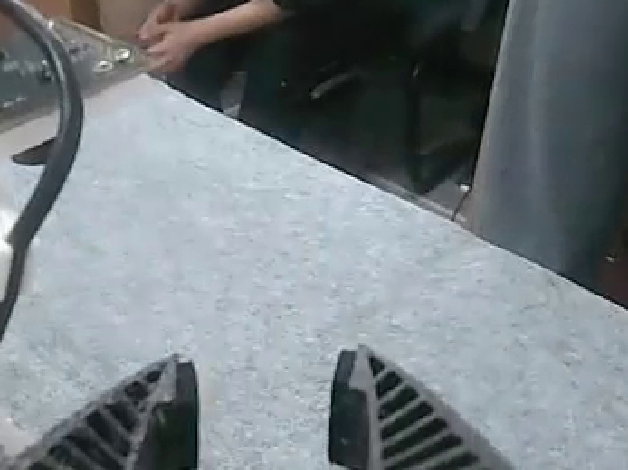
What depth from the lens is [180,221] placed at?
56.8cm

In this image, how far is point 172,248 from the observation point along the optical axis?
1.786 ft

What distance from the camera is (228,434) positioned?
0.428 metres

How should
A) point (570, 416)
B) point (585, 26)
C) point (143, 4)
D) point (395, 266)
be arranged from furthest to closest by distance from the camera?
point (143, 4) > point (585, 26) > point (395, 266) > point (570, 416)

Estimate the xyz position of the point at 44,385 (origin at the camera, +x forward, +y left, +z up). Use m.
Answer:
(0.447, 0.149, -0.084)

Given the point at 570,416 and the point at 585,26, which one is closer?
the point at 570,416

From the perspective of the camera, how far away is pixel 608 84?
772mm

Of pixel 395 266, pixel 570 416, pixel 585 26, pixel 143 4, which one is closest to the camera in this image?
pixel 570 416

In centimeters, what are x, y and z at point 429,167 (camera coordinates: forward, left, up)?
(164.6, -22.9, 13.5)

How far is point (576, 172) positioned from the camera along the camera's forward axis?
828 millimetres

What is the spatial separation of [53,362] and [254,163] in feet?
0.770

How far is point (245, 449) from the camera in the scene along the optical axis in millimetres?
421

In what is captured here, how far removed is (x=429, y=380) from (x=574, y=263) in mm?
474

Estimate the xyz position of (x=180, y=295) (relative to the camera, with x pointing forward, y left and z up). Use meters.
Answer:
(0.509, 0.084, -0.038)

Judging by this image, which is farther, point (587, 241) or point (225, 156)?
point (587, 241)

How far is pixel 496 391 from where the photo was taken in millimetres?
460

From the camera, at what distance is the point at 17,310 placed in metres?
0.492

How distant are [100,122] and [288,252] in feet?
0.745

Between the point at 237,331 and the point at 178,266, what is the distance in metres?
0.072

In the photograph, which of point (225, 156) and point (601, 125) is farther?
point (601, 125)

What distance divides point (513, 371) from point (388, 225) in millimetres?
145

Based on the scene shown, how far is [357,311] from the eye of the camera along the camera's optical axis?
50.4 centimetres

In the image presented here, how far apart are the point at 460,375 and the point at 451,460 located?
0.376 metres
